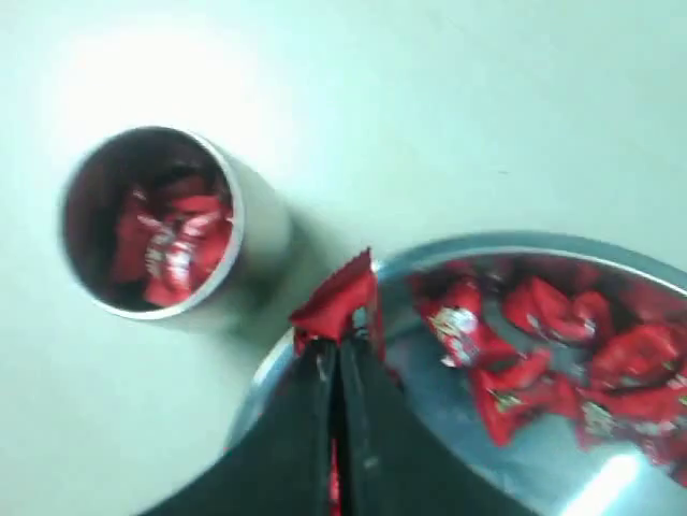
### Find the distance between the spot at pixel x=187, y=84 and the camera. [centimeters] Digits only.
26.8

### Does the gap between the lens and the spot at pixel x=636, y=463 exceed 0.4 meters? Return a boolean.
False

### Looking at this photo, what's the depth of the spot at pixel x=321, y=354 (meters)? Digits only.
0.106

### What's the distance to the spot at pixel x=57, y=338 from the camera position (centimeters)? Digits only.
26.2

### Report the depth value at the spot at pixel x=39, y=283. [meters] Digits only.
0.268

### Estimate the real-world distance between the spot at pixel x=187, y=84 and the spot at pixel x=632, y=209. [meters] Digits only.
0.215

